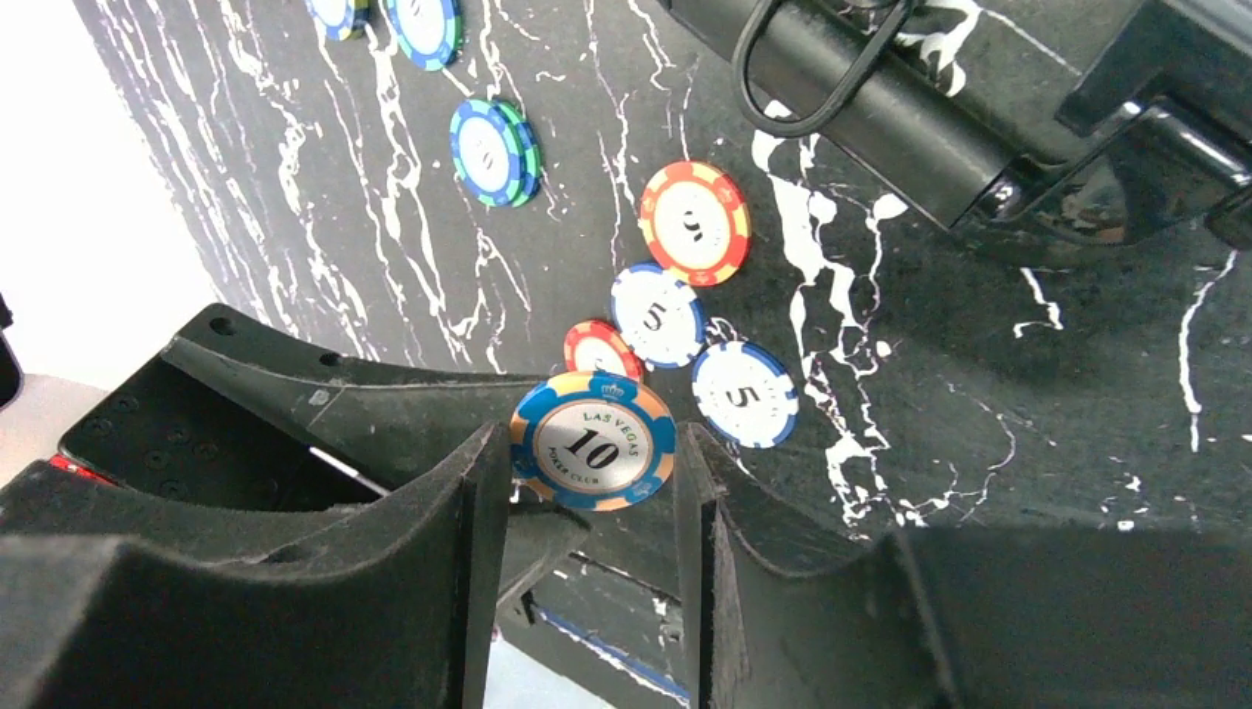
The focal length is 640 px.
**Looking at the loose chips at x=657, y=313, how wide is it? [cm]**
Probably around 4.1 cm.

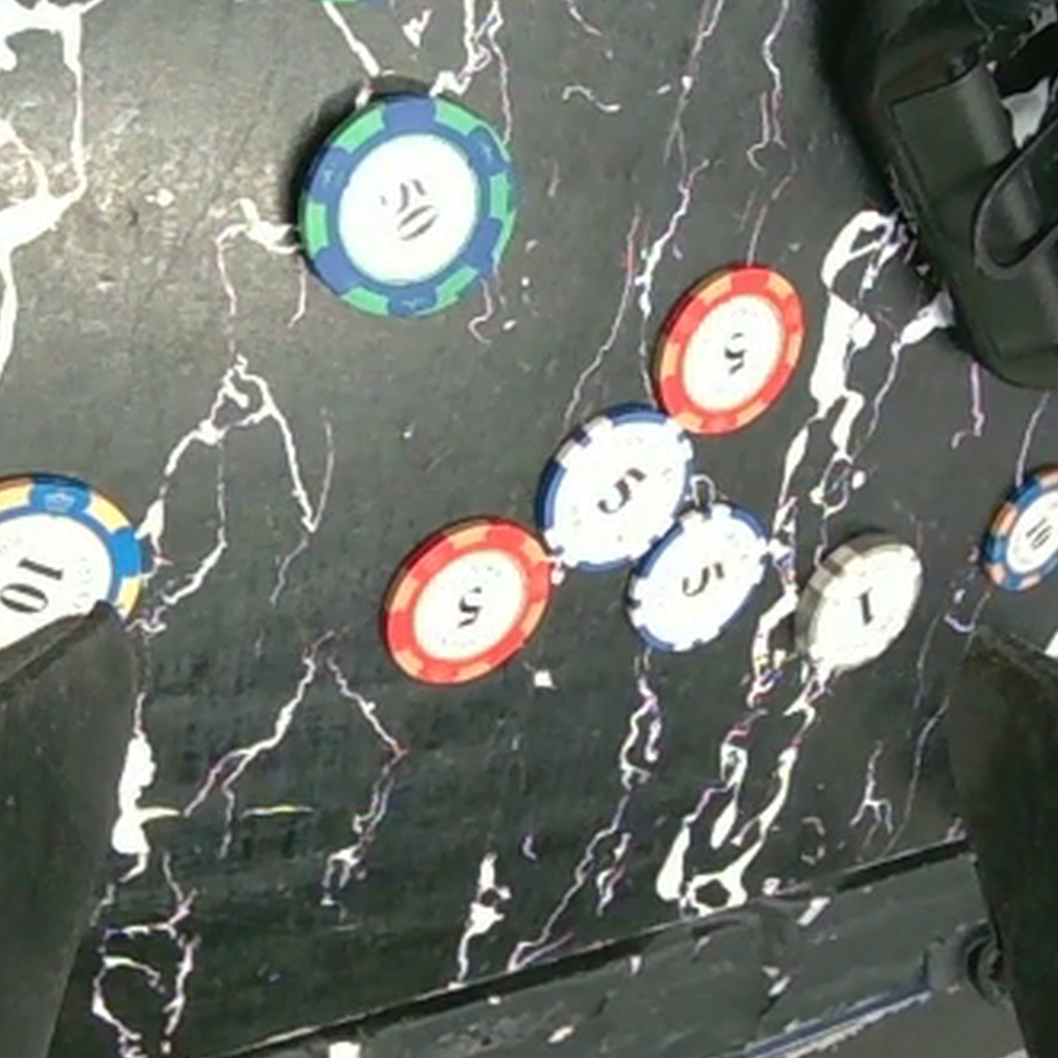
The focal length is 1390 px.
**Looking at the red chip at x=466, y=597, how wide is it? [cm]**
Probably around 4.1 cm.

